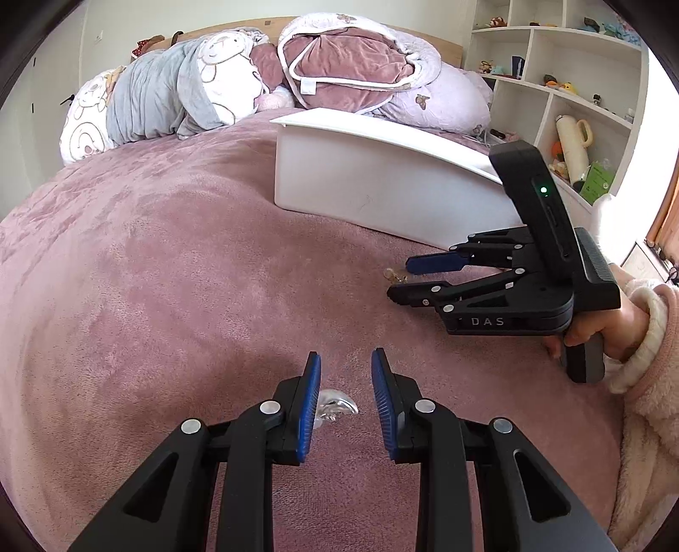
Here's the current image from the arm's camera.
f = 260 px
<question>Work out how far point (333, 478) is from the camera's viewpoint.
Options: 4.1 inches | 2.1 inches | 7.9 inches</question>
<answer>4.1 inches</answer>
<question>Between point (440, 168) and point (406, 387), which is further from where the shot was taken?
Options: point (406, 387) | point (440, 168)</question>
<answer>point (440, 168)</answer>
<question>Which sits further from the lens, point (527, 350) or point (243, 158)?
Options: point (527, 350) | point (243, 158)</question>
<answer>point (243, 158)</answer>
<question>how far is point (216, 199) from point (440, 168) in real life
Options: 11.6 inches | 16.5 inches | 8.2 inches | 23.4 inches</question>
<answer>8.2 inches</answer>
